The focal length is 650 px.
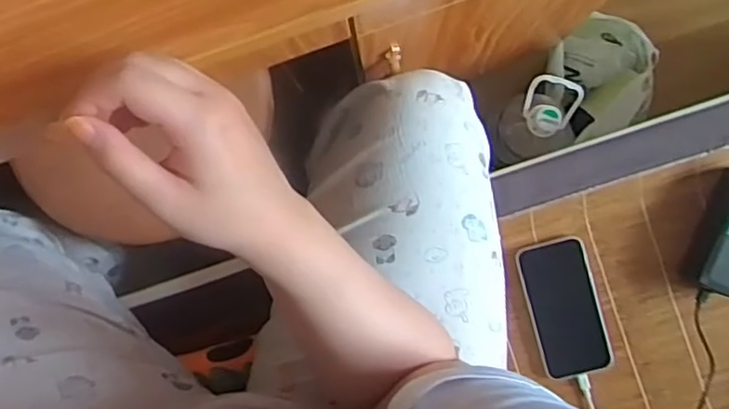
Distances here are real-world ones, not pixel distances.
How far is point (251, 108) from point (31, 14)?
302 millimetres

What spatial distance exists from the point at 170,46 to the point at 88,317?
365 mm

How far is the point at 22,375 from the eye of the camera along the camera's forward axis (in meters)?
0.574

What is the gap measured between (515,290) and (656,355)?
0.511ft

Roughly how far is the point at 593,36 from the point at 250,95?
0.526 m

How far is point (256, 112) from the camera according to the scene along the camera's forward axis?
2.183ft

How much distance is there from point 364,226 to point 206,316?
0.233 metres

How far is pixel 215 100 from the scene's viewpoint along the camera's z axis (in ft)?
1.091

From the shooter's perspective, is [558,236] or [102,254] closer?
[558,236]

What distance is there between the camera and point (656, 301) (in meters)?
0.665

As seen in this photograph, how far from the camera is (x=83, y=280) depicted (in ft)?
2.148

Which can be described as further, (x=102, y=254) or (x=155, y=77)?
(x=102, y=254)

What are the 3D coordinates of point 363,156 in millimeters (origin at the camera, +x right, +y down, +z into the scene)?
(-1, -44, 593)

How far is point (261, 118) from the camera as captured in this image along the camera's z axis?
67.2 centimetres

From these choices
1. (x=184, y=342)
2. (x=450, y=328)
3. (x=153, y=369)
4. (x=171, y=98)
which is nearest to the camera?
(x=171, y=98)

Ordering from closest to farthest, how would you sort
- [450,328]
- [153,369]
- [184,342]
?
1. [450,328]
2. [153,369]
3. [184,342]

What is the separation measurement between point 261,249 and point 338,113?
12.17 inches

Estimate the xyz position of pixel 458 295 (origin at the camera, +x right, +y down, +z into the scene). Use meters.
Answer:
(0.081, 0.078, 0.557)

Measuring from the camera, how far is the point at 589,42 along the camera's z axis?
924 millimetres

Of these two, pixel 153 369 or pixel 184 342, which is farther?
pixel 184 342

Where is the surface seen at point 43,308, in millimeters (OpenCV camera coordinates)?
(-304, 98, 613)

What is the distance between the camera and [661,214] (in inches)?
25.50

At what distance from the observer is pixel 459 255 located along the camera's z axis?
562 millimetres
